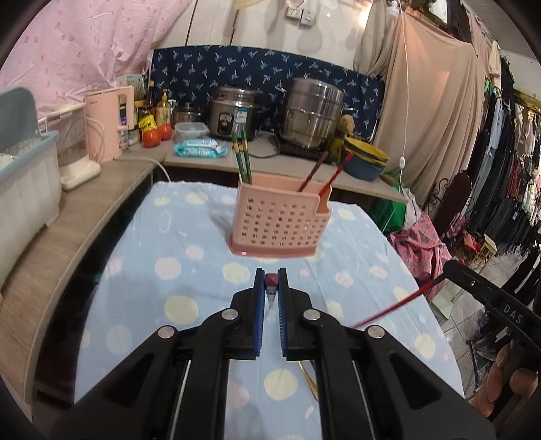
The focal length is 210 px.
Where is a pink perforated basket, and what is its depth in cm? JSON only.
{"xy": [277, 222], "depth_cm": 37.0}
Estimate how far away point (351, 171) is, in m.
0.891
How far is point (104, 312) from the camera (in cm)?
21.9
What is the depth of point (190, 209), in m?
0.473
